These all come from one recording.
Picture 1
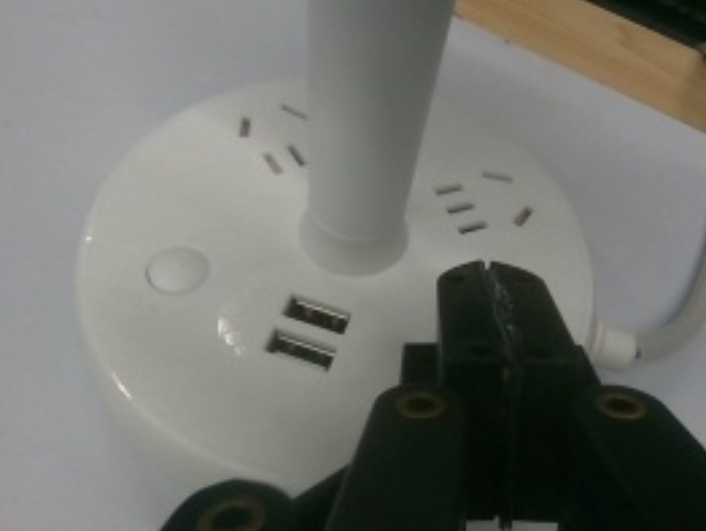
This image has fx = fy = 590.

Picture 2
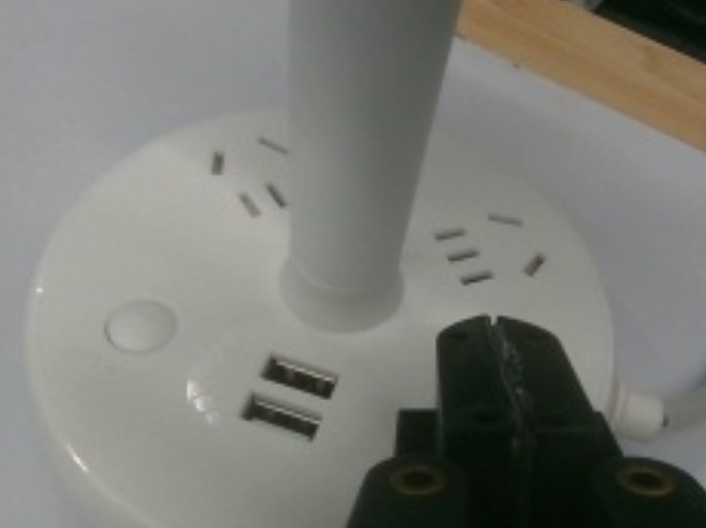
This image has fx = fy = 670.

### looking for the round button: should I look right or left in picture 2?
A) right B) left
B

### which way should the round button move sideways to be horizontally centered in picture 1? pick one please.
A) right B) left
A

